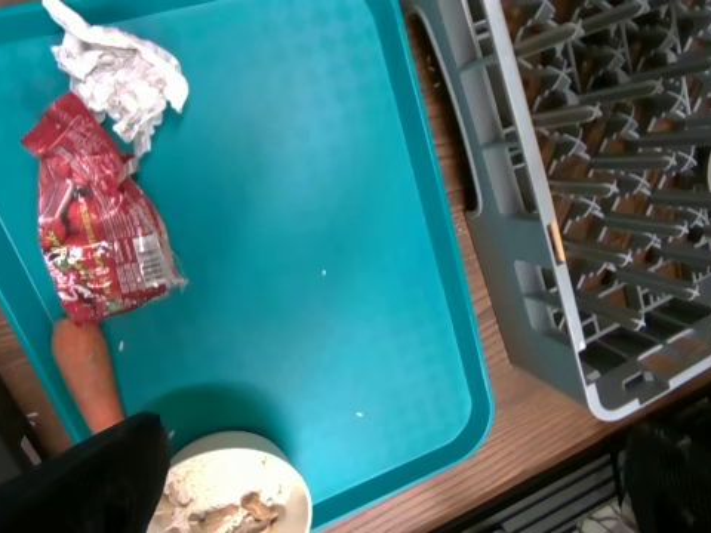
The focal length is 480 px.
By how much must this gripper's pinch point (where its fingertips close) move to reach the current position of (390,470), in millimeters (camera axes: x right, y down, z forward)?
(23, 145, 324)

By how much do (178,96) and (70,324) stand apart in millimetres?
158

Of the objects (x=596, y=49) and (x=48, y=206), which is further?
(x=596, y=49)

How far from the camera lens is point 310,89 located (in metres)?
0.343

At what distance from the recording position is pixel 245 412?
0.378 meters

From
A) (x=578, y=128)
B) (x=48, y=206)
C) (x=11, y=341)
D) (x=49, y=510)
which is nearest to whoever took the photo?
(x=49, y=510)

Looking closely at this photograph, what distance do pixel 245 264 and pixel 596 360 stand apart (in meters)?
0.297

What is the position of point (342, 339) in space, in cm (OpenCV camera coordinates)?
(-0.9, 5.8, 38.4)

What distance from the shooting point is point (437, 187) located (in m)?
0.364

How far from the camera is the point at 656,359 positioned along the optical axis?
36.5 cm

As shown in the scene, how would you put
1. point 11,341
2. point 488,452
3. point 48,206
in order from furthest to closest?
point 488,452 → point 11,341 → point 48,206

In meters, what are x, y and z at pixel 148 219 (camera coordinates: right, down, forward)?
(-0.131, -0.030, 0.319)

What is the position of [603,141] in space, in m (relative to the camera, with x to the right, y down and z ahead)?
(0.210, -0.106, 0.388)

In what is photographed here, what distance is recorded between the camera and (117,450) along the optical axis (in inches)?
3.25

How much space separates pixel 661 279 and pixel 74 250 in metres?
0.436

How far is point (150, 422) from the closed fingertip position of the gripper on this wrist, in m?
0.046

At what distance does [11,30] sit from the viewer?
298 mm

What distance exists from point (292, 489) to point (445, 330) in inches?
6.79

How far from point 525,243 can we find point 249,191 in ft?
0.644

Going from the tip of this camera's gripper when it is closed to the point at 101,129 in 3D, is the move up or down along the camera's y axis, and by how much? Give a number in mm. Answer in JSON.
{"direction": "up", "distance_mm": 114}

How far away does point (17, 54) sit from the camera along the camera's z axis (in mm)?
305

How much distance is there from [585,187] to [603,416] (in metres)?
0.169

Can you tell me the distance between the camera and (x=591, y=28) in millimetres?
361

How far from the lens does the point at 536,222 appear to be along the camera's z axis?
301mm

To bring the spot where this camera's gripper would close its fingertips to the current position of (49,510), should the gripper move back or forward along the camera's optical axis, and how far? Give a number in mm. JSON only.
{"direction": "back", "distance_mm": 27}

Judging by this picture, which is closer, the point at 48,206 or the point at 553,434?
the point at 48,206
